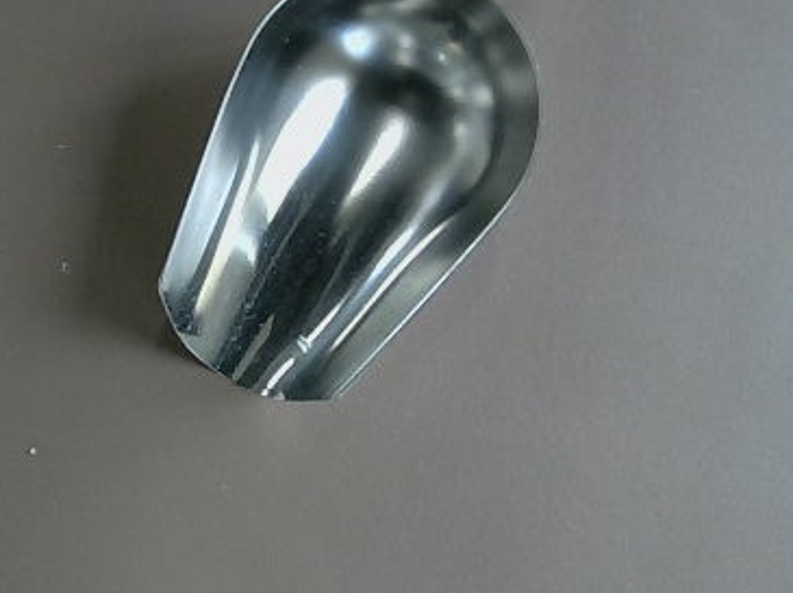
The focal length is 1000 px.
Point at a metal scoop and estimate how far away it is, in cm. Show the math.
Position in the image: (376, 127)
Edges: (274, 7), (537, 108)
Apparent size = sqrt((537 - 274)**2 + (108 - 7)**2) = 282 px
Actual size ~ 9.0 cm
Depth = focal length * actual size / apparent size = 1000 * 9.0 / 282 = 31.9 cm
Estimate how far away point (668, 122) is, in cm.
36.4
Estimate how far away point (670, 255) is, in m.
0.357
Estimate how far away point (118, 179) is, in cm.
35.4
